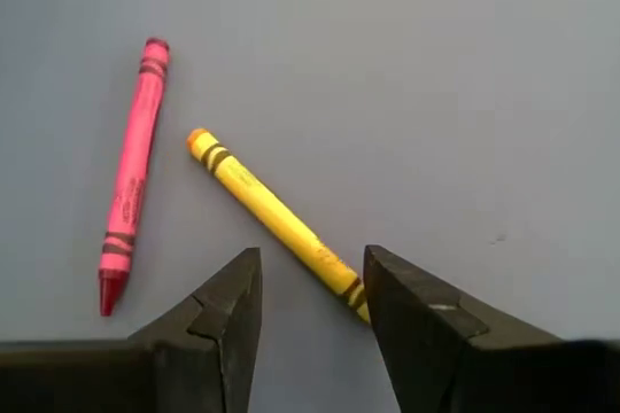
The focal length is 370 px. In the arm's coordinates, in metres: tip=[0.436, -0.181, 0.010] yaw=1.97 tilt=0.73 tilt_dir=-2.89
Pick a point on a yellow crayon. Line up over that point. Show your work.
Yellow crayon: at (274, 218)
Spot straight below the gripper: (305, 271)
Gap right in the picture ≈ -0.010 m
Gap up in the picture ≈ 0.015 m
Picture right, in the arm's axes = (cos(yaw), sin(yaw)) = (cos(1.97), sin(1.97)) = (-0.389, 0.921)
Picture up, in the arm's axes = (-sin(yaw), cos(yaw)) = (-0.921, -0.389)
Move = gap right × picture right + gap up × picture up = -0.010 × (-0.389, 0.921) + 0.015 × (-0.921, -0.389) = (-0.010, -0.015) m
New position = tip + move = (0.436, -0.181) + (-0.010, -0.015) = (0.426, -0.196) m
Length of the move = √((-0.010)² + (-0.015)²) = 0.018 m
Lined up before moving (within 0.02 m)? 0.018 < 0.02, so yes
